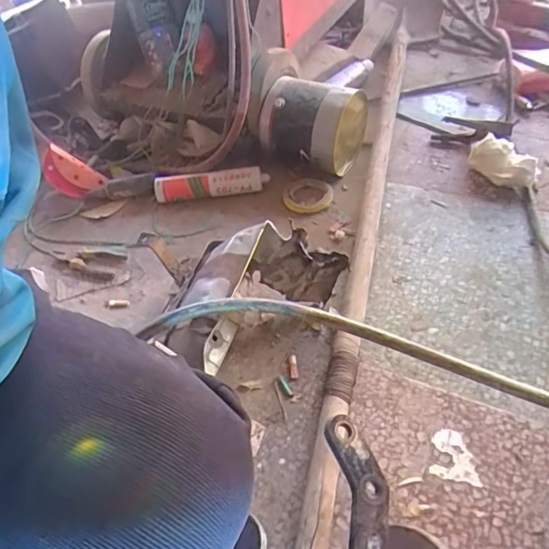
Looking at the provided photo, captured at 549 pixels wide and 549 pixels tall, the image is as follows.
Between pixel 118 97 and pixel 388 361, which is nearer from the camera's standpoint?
pixel 388 361

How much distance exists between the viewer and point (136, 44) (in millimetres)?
1079

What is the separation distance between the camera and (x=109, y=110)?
3.669 feet

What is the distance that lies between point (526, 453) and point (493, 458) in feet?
0.129

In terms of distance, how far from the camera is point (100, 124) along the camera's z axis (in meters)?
1.196

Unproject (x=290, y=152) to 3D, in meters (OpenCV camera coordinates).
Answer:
(0.031, -0.237, 0.963)

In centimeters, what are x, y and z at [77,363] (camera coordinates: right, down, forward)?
(-11.2, 5.0, 28.1)

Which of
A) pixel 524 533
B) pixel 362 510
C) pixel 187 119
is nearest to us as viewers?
pixel 362 510

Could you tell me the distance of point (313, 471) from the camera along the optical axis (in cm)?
56.4

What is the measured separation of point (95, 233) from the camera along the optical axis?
3.097 ft

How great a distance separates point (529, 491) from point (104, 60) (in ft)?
3.708

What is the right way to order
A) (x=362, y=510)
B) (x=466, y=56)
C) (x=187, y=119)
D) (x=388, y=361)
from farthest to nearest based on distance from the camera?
1. (x=466, y=56)
2. (x=187, y=119)
3. (x=388, y=361)
4. (x=362, y=510)

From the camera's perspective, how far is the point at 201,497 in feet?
0.815

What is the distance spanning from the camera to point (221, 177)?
0.954m

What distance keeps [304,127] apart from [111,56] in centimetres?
49.4

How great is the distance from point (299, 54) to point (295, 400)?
32.43 inches

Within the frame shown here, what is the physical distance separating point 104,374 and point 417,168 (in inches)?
33.77

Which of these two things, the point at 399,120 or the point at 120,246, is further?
the point at 399,120

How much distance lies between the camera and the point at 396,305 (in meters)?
0.750

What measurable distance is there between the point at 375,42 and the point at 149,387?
4.643ft

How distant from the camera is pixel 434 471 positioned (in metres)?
0.581

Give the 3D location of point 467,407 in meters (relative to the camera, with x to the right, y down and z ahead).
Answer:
(0.246, 0.170, 0.631)

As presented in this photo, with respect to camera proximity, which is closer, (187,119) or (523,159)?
(523,159)
